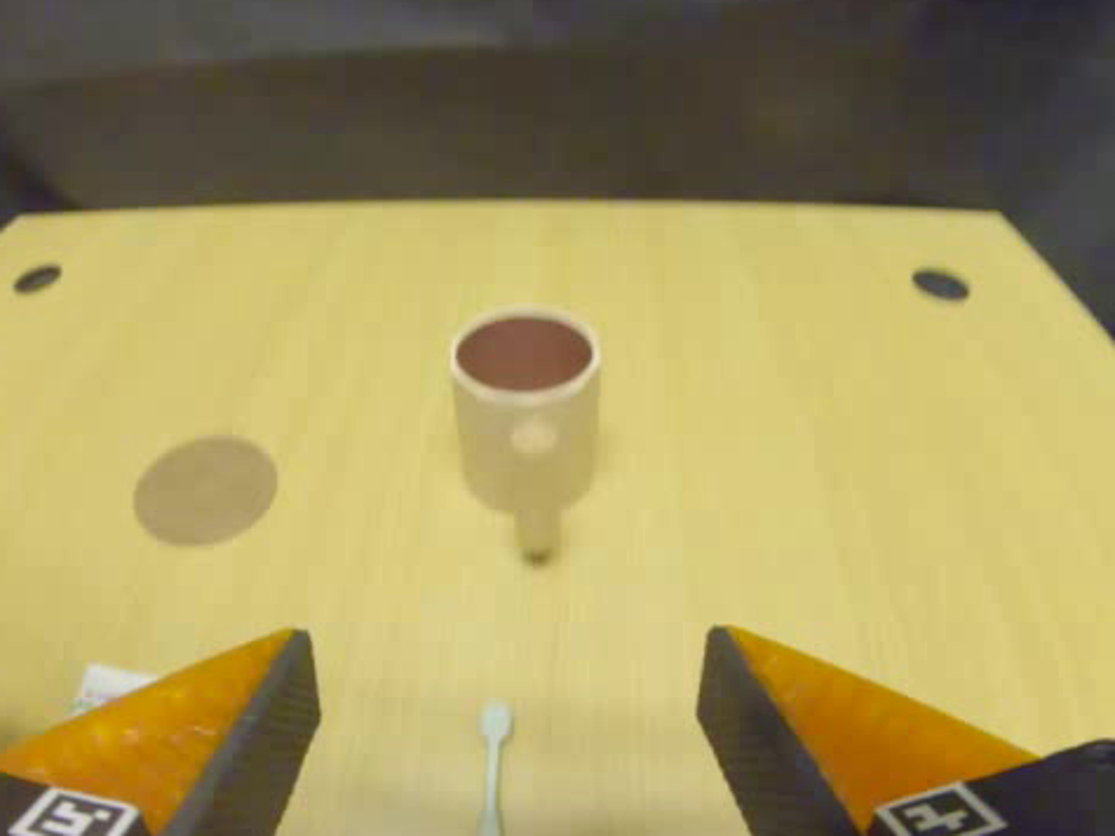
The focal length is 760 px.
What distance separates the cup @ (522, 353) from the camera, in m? 0.431 m
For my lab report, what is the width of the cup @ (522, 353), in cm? 7.0 cm
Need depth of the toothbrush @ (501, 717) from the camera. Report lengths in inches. 12.0 in
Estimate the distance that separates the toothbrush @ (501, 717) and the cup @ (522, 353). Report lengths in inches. 8.9 in
